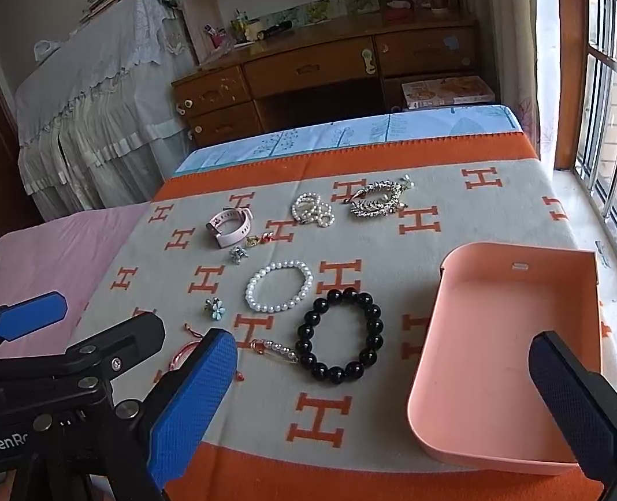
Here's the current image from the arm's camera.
Say the depth of pixel 434,193. Give it in cm.
41.8 cm
Say the depth of pixel 301,51. Give it in cm.
111.7 cm
Say the depth of pixel 206,200. Give it in cm.
58.2 cm
Say the depth of pixel 257,356. Give it in cm.
33.1 cm
Say the depth of pixel 576,95. Give it in cm.
69.0 cm
Say the depth of pixel 318,97. Give it in cm.
127.3 cm
Are the camera and pixel 301,111 separated by more than 73 cm? Write 1 for yes and 0 for no.
1
Please compute the straight-line distance between pixel 301,51 and pixel 318,97. Give it in cm.
20.8 cm
